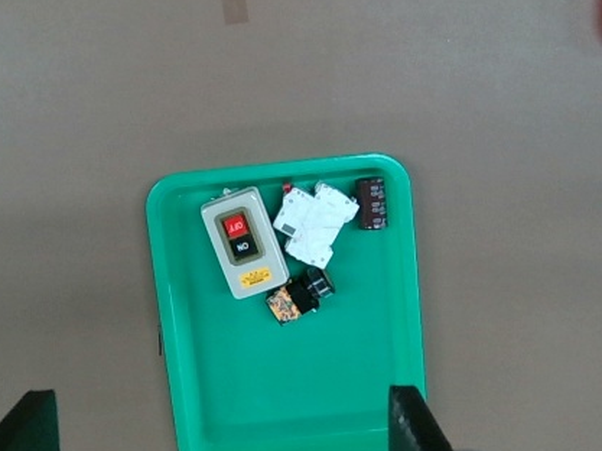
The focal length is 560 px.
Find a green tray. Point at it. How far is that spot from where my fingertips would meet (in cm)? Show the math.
Where the fingertips would meet: pixel (226, 398), depth ≈ 16.4 cm
Green tray: pixel (272, 398), depth ≈ 60.9 cm
Ahead = object depth - fingertip depth = 60.9 - 16.4 = 44.5 cm
Right of the fingertips ≈ 2.2 cm
Down from the fingertips ≈ 16.8 cm
Straight-line distance = sqrt(ahead^2 + right^2 + down^2) = sqrt(44.5^2 + 2.2^2 + 16.8^2) = 47.6 cm
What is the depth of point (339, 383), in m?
0.606
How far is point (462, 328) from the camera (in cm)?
60.0
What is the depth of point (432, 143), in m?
0.574
